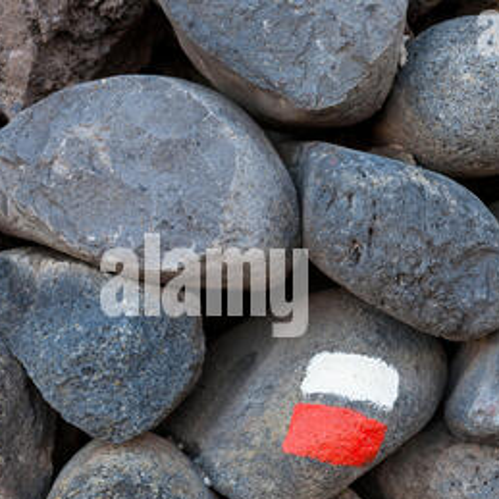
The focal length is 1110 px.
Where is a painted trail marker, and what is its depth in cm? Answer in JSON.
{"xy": [341, 420], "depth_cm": 113.2}
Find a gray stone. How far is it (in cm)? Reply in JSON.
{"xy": [135, 172], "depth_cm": 108.6}
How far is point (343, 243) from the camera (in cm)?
107.5
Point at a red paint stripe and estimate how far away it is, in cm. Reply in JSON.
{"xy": [334, 436], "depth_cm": 113.1}
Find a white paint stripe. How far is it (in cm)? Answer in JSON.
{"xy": [353, 378], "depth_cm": 113.9}
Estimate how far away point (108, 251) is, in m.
1.098
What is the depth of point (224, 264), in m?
1.092
